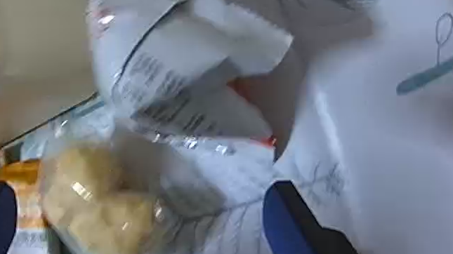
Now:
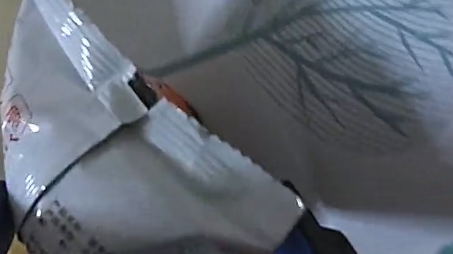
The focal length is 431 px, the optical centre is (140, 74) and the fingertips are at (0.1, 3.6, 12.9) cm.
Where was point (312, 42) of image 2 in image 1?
out of view
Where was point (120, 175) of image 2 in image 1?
[181, 33]
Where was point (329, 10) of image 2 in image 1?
out of view
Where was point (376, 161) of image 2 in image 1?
[336, 29]
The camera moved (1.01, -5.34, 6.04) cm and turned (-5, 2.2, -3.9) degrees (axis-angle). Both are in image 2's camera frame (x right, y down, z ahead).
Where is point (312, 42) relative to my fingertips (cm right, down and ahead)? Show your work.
Match in image 1: out of view, so can't triangulate
Depth ≈ 12.2 cm
Right of the camera ≈ 5.2 cm
Down from the camera ≈ -1.0 cm
Offset = (right, down, depth) - fingertips = (5.2, -1.0, 12.2) - (0.1, 3.6, 12.9) = (5.1, -4.6, -0.7) cm
Would closing now pinch that exact spot? no
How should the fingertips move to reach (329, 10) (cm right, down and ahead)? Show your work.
Match in image 1: out of view, so can't triangulate
Depth ≈ 11.9 cm
Right of the camera ≈ 5.6 cm
Down from the camera ≈ -1.9 cm
Offset = (right, down, depth) - fingertips = (5.6, -1.9, 11.9) - (0.1, 3.6, 12.9) = (5.5, -5.5, -1.0) cm
Would closing now pinch that exact spot? no
